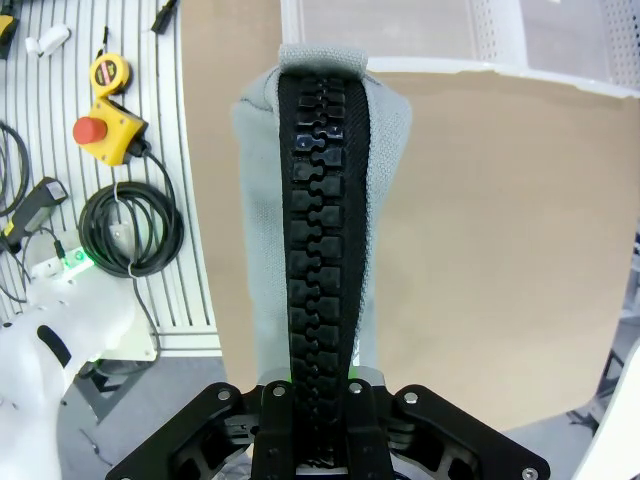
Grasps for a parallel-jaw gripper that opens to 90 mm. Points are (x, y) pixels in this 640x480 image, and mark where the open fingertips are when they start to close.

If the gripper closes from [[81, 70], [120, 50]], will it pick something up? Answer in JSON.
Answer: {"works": false, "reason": "slips"}

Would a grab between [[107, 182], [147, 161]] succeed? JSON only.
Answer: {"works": false, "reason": "misses"}

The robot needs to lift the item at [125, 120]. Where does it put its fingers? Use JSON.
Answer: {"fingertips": [[85, 159], [89, 103]]}

